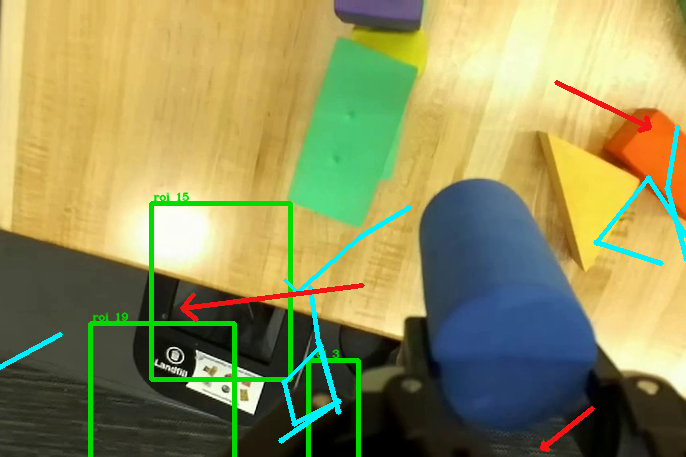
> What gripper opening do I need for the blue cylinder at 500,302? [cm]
about 3.6 centimetres
